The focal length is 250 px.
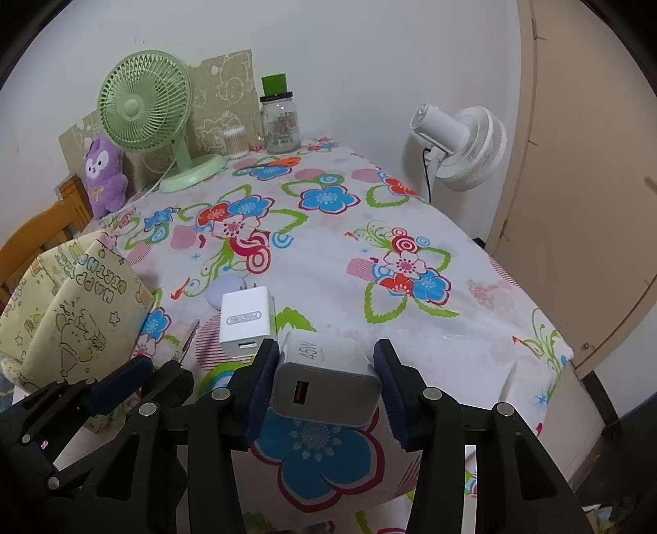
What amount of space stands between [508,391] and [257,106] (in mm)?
725

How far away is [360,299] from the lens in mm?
205

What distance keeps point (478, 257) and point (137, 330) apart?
351 mm

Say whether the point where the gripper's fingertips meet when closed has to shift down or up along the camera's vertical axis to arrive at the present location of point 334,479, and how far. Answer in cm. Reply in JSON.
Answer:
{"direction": "down", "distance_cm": 7.8}

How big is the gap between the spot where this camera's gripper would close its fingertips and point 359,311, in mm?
73

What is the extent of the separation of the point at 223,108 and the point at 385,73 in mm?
463

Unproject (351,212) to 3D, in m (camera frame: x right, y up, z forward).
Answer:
(0.030, 0.083, 0.301)

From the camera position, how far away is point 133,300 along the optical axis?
7.38 inches

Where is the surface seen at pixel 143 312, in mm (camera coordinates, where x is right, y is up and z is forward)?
(-182, -31, 201)

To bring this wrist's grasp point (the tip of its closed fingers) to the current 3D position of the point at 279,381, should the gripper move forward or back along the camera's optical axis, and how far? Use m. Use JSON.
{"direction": "back", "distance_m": 0.033}

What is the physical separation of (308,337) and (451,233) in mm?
216

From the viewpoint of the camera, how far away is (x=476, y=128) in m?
0.508

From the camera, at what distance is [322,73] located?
19.82 inches

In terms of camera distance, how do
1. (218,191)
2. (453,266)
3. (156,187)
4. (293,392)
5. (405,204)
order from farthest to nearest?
(156,187), (218,191), (405,204), (453,266), (293,392)

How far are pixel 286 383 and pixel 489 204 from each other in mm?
1306

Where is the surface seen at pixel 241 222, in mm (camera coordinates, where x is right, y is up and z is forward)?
(-109, 75, 307)

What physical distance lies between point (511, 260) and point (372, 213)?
1173mm

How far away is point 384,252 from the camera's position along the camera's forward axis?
246mm

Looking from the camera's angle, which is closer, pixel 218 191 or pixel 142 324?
pixel 142 324

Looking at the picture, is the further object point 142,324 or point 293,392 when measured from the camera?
point 142,324

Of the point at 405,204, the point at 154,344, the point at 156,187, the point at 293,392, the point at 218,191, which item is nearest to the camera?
the point at 293,392

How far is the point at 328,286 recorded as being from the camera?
0.218 metres

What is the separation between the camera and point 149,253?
28.6 centimetres

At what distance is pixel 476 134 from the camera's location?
506 millimetres

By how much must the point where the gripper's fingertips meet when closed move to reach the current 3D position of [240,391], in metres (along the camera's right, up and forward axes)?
(-0.031, -0.002, -0.050)

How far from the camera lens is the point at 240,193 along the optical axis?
14.83 inches

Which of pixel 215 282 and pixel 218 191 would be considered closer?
pixel 215 282
